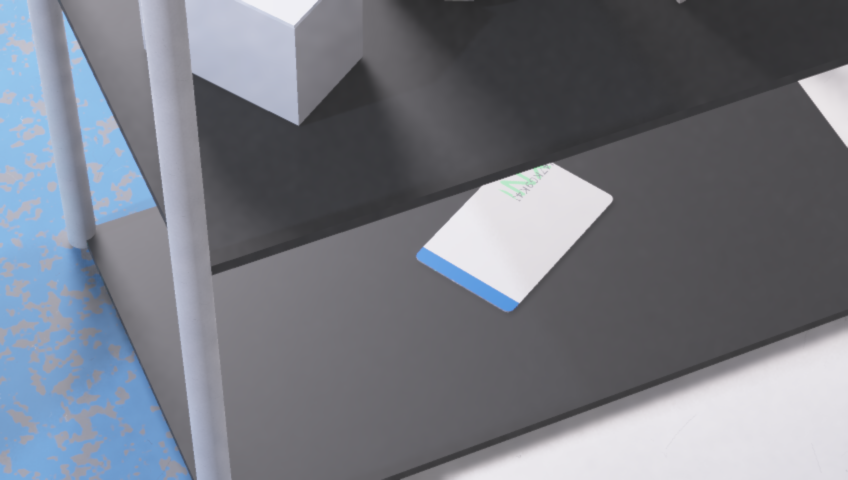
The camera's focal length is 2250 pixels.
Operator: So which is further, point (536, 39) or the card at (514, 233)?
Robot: the card at (514, 233)
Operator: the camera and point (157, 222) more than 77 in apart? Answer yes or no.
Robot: no
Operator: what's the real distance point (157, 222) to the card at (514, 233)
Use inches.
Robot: 6.5 in
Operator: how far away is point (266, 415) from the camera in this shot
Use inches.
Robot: 38.5 in
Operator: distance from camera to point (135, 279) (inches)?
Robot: 40.3 in
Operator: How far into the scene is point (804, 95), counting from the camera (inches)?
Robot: 43.4 in
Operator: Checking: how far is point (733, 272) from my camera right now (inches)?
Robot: 40.6 in
